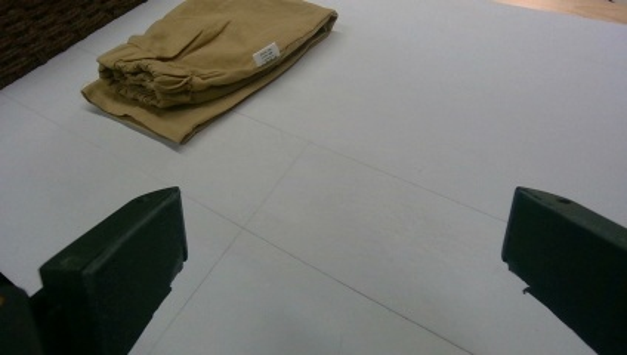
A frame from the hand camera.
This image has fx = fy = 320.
(1) Which has the larger depth value, the spot at pixel (108, 101) or the spot at pixel (456, 201)?
Solution: the spot at pixel (108, 101)
(2) Find the distance between the garment at (215, 59) and the camera.
Solution: 313 mm
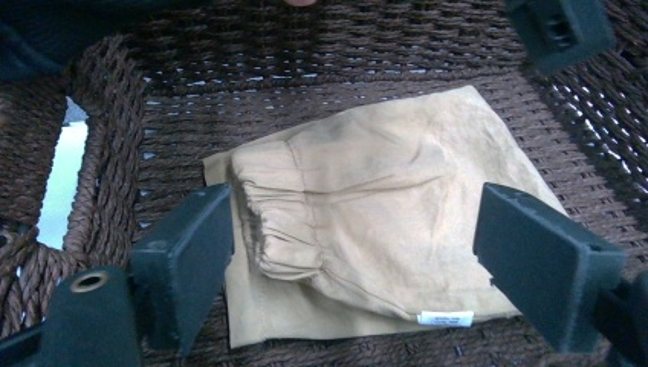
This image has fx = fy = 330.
(3) Which has the larger depth value, the small white label at (445, 320) or the garment at (367, 184)?
Solution: the garment
(4) Find the distance between the spot at pixel (69, 164) and the camera.
Solution: 245 mm
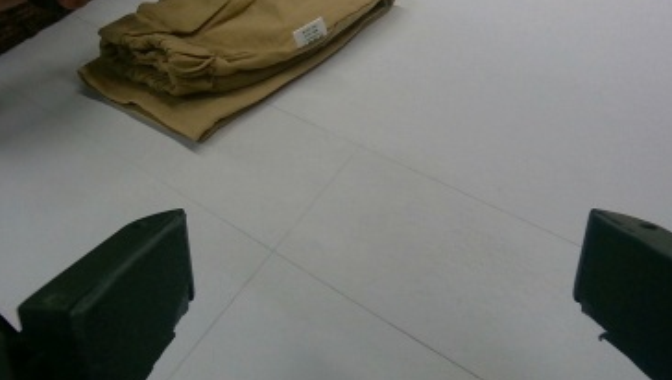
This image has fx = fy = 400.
(5) Find the distance between the spot at pixel (294, 104) and the camera.
Solution: 298 mm
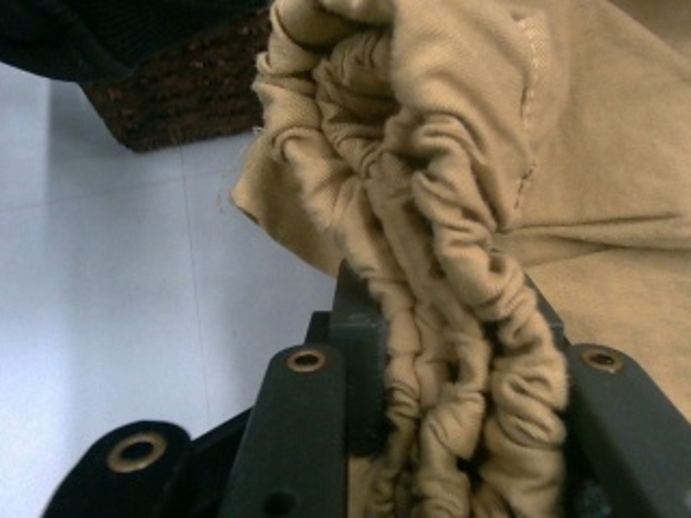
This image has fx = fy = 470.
(6) Find the distance between the spot at pixel (521, 458) and the camera.
Solution: 65 mm
